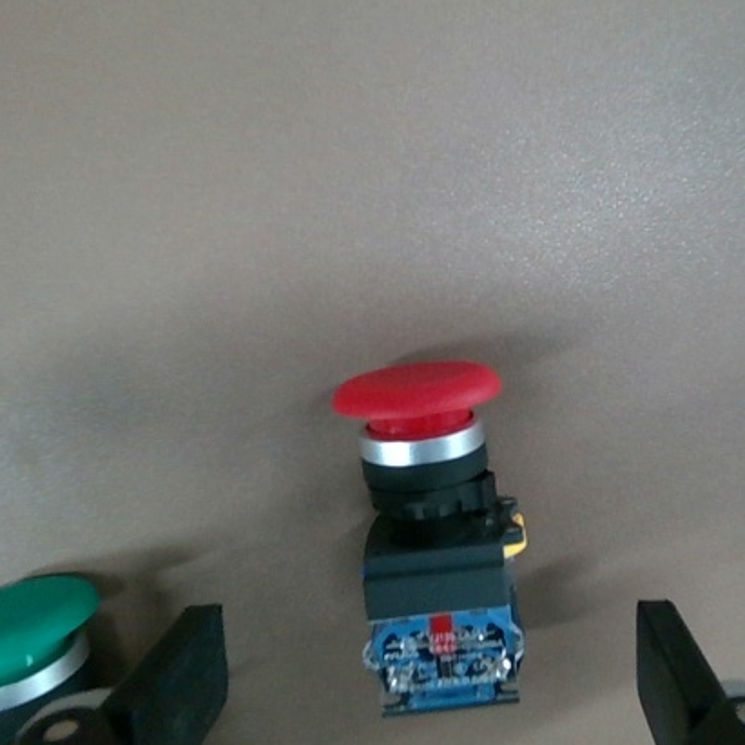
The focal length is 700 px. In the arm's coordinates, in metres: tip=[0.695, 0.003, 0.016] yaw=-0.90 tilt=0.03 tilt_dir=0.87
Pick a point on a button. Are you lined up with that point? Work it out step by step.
Button: pixel (428, 521)
Spot straight below the gripper: (431, 610)
Offset right in the image ≈ -0.002 m
Offset up in the image ≈ 0.020 m
Image right, in the arm's axes = (cos(yaw), sin(yaw)) = (cos(-0.90), sin(-0.90)) = (0.622, -0.783)
Image up, in the arm's axes = (-sin(yaw), cos(yaw)) = (0.783, 0.622)
Move = offset right * image right + offset up * image up = -0.002 * (0.622, -0.783) + 0.020 * (0.783, 0.622) = (0.014, 0.014) m
New position = tip + move = (0.695, 0.003) + (0.014, 0.014) = (0.709, 0.017) m
Distance to move = sqrt(0.014^2 + 0.014^2) = 0.01980 m
Lined up (within 0.02 m)? 0.01980 < 0.02, so yes
